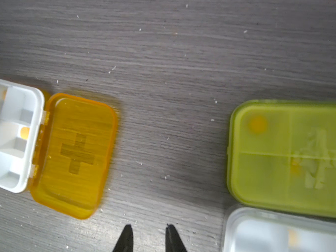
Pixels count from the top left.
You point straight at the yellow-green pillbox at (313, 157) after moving 102 mm to the right and 29 mm up.
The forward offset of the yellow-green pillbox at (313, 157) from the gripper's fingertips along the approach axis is 29 mm.
